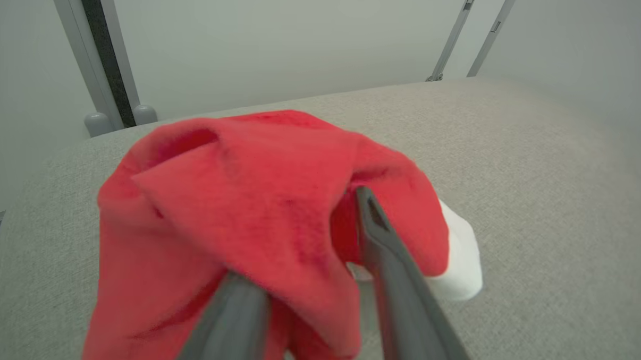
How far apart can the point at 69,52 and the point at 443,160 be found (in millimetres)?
569

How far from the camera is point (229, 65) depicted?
555 mm

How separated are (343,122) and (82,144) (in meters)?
0.288

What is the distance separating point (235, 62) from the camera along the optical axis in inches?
21.98

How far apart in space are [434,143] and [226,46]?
0.452m

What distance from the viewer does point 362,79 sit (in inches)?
32.34

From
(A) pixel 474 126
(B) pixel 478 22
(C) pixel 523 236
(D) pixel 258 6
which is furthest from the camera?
(B) pixel 478 22

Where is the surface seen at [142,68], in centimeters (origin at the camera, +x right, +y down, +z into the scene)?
(-32.3, -20.2, 46.7)

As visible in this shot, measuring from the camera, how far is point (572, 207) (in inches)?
10.70

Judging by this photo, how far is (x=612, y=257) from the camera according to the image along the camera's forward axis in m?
0.229

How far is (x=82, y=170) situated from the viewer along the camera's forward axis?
0.751 feet

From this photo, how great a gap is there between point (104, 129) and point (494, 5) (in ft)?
3.721

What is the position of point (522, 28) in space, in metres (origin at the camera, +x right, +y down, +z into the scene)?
(0.624, -0.470, 0.758)

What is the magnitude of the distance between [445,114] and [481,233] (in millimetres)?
227

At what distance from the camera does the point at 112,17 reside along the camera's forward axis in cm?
39.5

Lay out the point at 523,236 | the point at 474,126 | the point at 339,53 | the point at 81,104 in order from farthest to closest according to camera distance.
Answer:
the point at 339,53 > the point at 81,104 > the point at 474,126 > the point at 523,236

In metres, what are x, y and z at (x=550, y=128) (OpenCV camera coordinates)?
(0.390, -0.087, 0.418)

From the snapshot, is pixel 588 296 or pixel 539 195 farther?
pixel 539 195

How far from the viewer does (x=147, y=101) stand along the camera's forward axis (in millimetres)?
507

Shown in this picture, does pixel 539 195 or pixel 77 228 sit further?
pixel 539 195

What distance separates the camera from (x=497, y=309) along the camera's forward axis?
0.575 ft

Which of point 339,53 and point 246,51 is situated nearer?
point 246,51

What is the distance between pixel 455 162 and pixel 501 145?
10.5 cm
